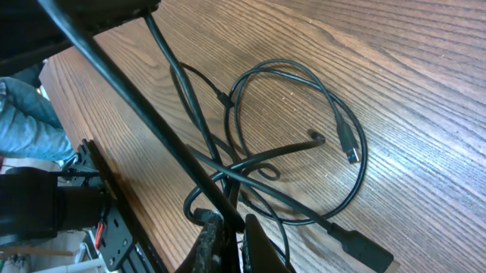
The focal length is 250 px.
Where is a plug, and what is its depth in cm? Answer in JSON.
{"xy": [365, 250], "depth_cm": 21.6}
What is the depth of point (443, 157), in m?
0.203
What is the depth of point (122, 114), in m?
0.453
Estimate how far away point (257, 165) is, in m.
0.291
